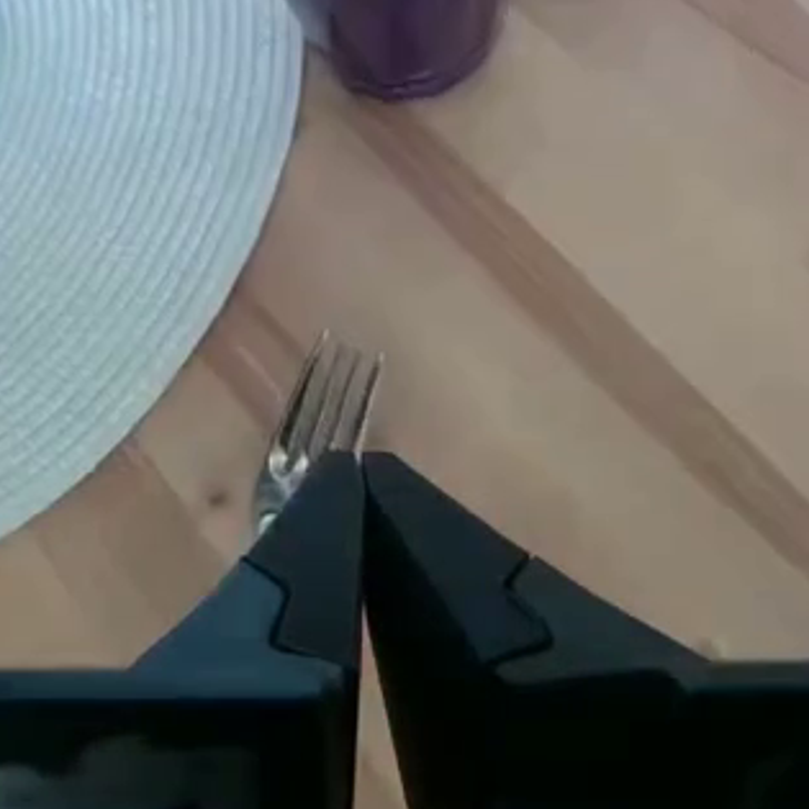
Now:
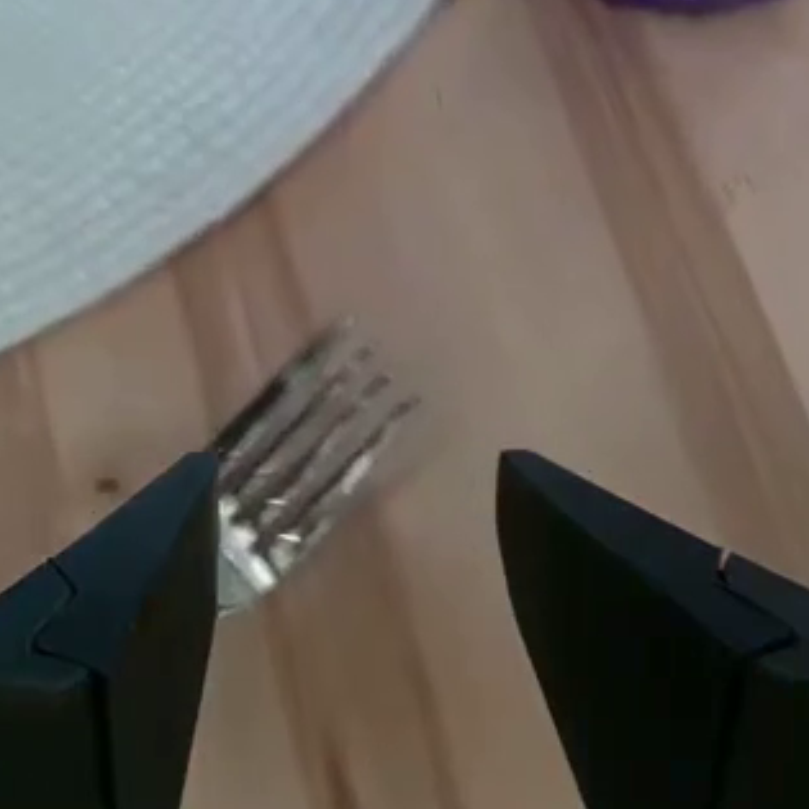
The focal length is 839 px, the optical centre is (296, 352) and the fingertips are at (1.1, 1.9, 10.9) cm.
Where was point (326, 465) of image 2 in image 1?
[354, 401]
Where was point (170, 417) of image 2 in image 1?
[239, 442]
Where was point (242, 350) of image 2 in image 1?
[266, 381]
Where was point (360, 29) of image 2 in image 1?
[255, 169]
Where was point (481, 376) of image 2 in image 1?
[416, 331]
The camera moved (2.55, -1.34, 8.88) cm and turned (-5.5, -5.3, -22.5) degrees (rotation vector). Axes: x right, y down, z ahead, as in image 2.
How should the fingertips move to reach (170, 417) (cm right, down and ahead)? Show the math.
Match in image 1: (239, 442)
Lens distortion: small
Without the rotation = (239, 442) rotated by (5.5, 5.3, 22.5) degrees = (301, 350)
Shift in x = 301 − 170 = 131 px
Pixels from centre = 301 − 296 = 5 px
Depth = (focal length × move right − pixels from centre × move ahead) / shift = (839 × 2.55 − 5 × 8.88) / 131 = (2139.45 − 44.4) / 131 = 2095.05 / 131 = 16.0 cm
Right of the camera = (x − centre x) × depth / focal length = (170 − 296) × 16.0 / 839 = -2.4 cm
Down from the camera = (y − centre y) × depth / focal length = (417 − 352) × 16.0 / 839 = 1.2 cm
Offset = (right, down, depth) − fingertips = (-2.4, 1.2, 16.0) − (1.1, 1.9, 10.9) = (-3.5, -0.7, 5.1) cm
Between the fingers? no
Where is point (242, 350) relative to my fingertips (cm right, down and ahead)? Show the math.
Match in image 1: (266, 381)
Lens distortion: small
Without the rotation = (266, 381) rotated by (5.5, 5.3, 22.5) degrees = (349, 304)
Shift in x = 349 − 242 = 107 px
Pixels from centre = 349 − 296 = 53 px
Depth = (focal length × move right − pixels from centre × move ahead) / shift = (839 × 2.55 − 53 × 8.88) / 107 = (2139.45 − 470.64) / 107 = 1668.81 / 107 = 15.6 cm
Right of the camera = (x − centre x) × depth / focal length = (242 − 296) × 15.6 / 839 = -1.0 cm
Down from the camera = (y − centre y) × depth / focal length = (350 − 352) × 15.6 / 839 = 0.0 cm
Offset = (right, down, depth) − fingertips = (-1.0, 0.0, 15.6) − (1.1, 1.9, 10.9) = (-2.1, -1.9, 4.7) cm
Between the fingers? no
